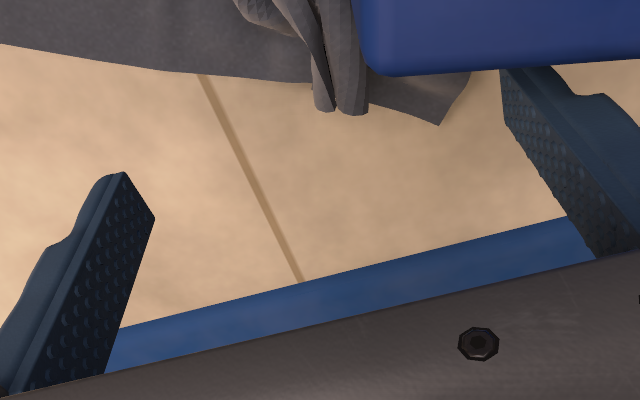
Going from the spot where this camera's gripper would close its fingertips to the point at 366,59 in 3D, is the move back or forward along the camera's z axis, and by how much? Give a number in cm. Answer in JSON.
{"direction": "back", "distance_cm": 5.5}

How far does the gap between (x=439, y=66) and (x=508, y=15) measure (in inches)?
0.56

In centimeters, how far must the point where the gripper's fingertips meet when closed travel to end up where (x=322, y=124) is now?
12.1

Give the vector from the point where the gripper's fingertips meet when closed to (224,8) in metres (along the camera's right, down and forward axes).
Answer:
(-0.040, -0.069, 0.078)

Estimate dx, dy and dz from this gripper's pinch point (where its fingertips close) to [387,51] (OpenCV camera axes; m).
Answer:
(0.015, -0.011, -0.060)

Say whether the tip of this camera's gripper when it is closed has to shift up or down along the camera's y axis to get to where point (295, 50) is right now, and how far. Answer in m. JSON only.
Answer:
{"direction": "up", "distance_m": 0.052}

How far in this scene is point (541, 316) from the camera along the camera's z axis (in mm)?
61

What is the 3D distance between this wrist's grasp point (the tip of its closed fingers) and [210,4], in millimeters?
114

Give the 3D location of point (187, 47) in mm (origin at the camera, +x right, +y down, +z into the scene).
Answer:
(-62, -71, 243)

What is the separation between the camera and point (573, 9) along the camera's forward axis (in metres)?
0.089

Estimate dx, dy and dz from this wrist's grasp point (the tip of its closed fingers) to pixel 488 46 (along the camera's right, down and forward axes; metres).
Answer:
(0.033, -0.012, -0.060)

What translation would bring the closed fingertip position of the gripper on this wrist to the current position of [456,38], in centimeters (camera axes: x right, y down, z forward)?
(2.7, -1.3, -6.1)

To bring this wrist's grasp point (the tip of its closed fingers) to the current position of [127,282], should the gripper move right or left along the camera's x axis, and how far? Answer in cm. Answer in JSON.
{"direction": "left", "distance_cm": 5.0}

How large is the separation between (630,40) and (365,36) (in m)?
0.047

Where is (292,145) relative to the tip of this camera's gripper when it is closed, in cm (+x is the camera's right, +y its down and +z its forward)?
(-1.2, -1.3, 12.5)

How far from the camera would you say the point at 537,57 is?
95 mm

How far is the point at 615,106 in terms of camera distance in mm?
108

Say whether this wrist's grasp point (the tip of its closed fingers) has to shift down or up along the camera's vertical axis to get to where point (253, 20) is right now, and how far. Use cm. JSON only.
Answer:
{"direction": "up", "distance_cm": 5.8}

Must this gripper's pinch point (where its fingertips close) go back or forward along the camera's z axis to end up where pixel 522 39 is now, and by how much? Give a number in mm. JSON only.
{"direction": "back", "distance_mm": 61}
